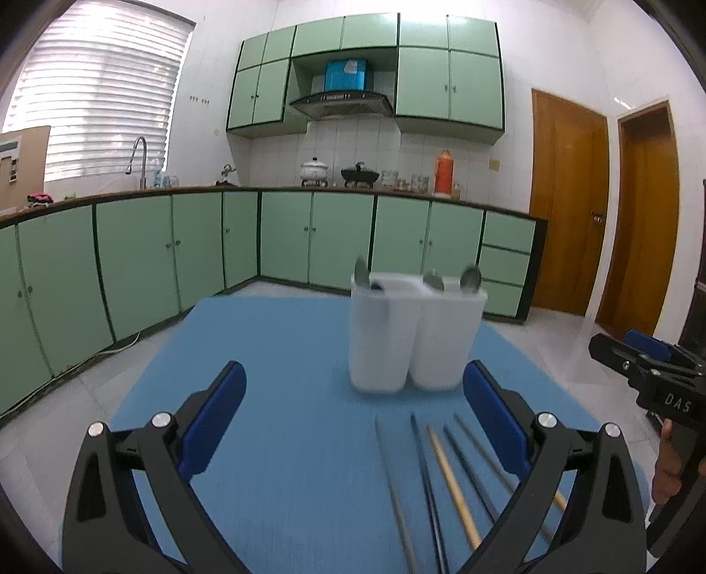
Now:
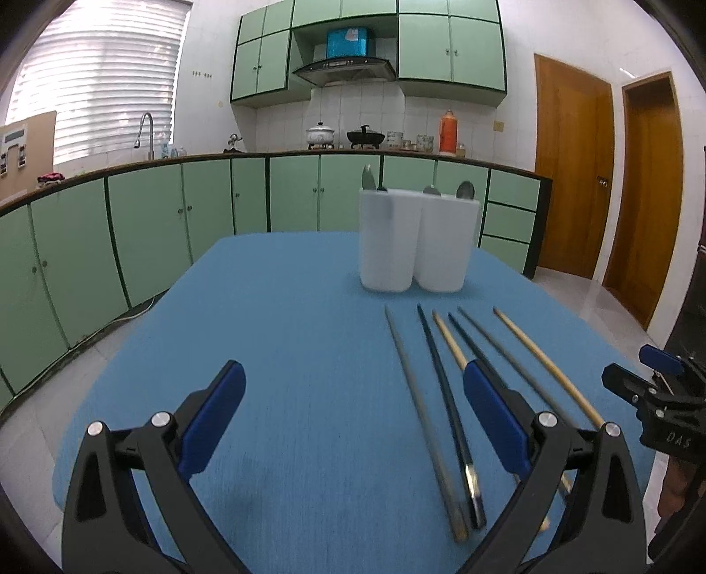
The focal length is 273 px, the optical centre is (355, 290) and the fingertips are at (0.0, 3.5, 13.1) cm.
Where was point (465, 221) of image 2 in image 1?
[468, 319]
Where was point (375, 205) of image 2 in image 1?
[369, 308]
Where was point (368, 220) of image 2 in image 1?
[361, 324]
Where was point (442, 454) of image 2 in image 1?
out of view
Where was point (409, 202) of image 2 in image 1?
[407, 305]
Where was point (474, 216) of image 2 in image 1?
[478, 311]
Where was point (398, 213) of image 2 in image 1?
[395, 318]
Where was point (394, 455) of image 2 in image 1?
out of view
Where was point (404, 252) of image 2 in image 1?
[399, 355]
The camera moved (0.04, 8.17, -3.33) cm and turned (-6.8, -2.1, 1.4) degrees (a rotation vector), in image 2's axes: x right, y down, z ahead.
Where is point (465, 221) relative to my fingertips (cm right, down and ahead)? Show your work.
Match in image 1: (468, 319)
Lens distortion: too large to triangulate
Depth ≈ 30.9 cm
Right of the camera ≈ 13.5 cm
Down from the camera ≈ -8.4 cm
From the fingertips = (right, down, depth) - fingertips = (13.5, -8.4, 30.9) - (0.0, 3.5, 13.1) = (13.5, -11.9, 17.8) cm
Is that point where the fingertips would close? no
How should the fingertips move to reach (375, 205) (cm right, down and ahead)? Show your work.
Match in image 1: (369, 308)
Lens distortion: small
Corrected for the turn = (369, 308) rotated by (6.8, 2.1, -1.4) degrees = (379, 275)
Shift in y = 275 - 205 = 70 px
Pixels from centre = 275 - 290 = -15 px
Depth = (focal length * move down - pixels from centre * move ahead) / shift = (273 * 8.17 - (-15) * (-3.33)) / 70 = (2230.41 - 49.95) / 70 = 2180.46 / 70 = 31.1 cm
Right of the camera ≈ 2.3 cm
Down from the camera ≈ -10.1 cm
From the fingertips = (right, down, depth) - fingertips = (2.3, -10.1, 31.1) - (0.0, 3.5, 13.1) = (2.3, -13.6, 18.0) cm
Is that point where the fingertips would close? no
